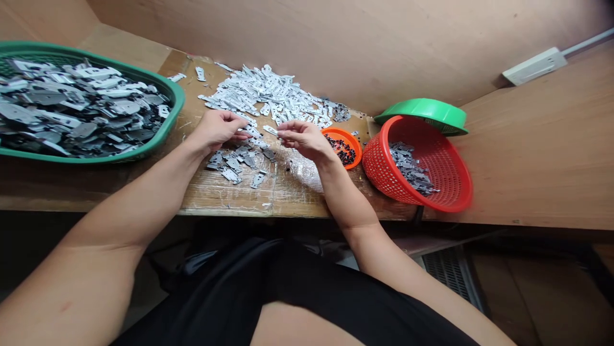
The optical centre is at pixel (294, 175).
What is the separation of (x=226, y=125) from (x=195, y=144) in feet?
0.25

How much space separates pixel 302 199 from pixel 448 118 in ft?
1.79

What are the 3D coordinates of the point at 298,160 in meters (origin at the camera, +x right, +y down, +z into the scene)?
(0.012, -0.057, 0.449)

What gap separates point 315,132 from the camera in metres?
0.33

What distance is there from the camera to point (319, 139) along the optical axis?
325 millimetres

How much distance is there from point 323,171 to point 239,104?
344 millimetres

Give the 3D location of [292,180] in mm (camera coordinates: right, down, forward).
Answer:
(-6, 18, 422)

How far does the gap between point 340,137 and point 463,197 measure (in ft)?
1.55

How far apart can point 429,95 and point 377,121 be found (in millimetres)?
180

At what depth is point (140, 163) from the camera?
0.31m

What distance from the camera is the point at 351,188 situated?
1.166 ft

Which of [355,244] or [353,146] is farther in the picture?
[353,146]

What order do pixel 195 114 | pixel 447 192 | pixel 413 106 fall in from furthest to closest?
1. pixel 447 192
2. pixel 413 106
3. pixel 195 114

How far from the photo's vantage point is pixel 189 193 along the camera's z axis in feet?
1.08

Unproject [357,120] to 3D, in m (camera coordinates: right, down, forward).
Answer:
(0.260, -0.298, 0.634)

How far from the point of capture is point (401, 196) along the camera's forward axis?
0.45 meters

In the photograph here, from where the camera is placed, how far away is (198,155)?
29.0 centimetres

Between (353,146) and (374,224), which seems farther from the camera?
(353,146)

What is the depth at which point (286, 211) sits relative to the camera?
38.5 cm

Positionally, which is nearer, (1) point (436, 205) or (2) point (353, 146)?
(1) point (436, 205)

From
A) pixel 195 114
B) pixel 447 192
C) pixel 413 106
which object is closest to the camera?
pixel 195 114

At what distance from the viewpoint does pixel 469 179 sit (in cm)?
53.5

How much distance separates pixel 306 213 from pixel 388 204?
32.1 cm
